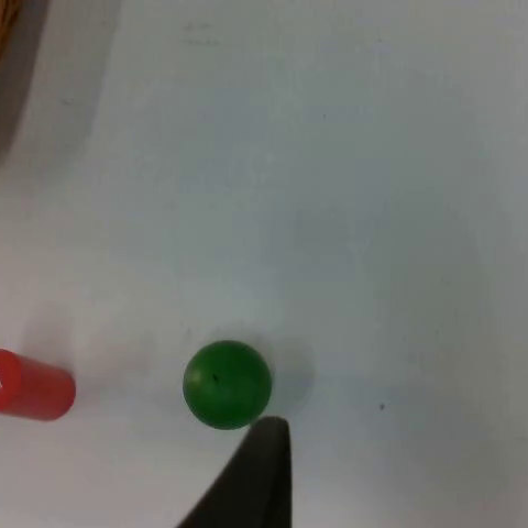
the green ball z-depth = 32.0 cm
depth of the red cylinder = 30.3 cm
